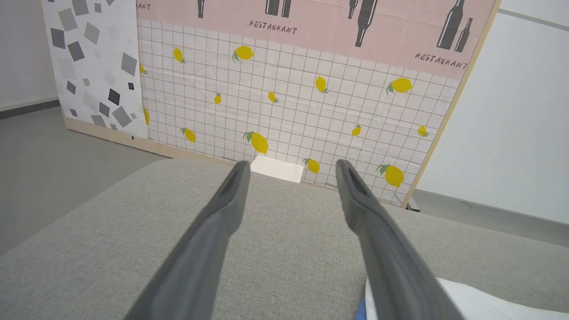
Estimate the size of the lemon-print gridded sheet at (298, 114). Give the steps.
Real size: about 126.5 cm
Endpoints: (141, 80), (431, 143)
Size in the image = sqrt((431 - 141)^2 + (143 - 80)^2) = 297 px
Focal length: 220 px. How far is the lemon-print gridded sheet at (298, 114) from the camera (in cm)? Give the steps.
Distance from the camera = focal length * real size / size in the image = 220 * 126.5 / 297 = 93.7 cm
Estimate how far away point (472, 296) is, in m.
0.27
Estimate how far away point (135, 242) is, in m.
0.27
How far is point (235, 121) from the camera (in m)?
0.98
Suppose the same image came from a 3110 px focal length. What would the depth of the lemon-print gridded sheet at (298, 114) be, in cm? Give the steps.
Distance from the camera = focal length * real size / size in the image = 3110 * 126.5 / 297 = 1324.6 cm
